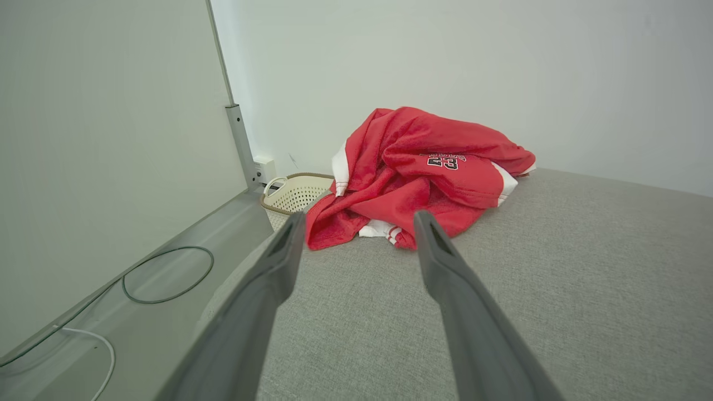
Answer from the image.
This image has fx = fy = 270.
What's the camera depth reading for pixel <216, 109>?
81.8 cm
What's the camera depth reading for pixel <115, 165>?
59.2 cm
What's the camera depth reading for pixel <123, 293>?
67.8 cm
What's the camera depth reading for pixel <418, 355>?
20.3 cm
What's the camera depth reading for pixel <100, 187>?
57.2 cm
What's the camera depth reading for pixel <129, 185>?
62.4 cm
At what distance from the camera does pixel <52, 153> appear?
48.9 cm
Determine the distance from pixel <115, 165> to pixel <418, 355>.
72.0 cm
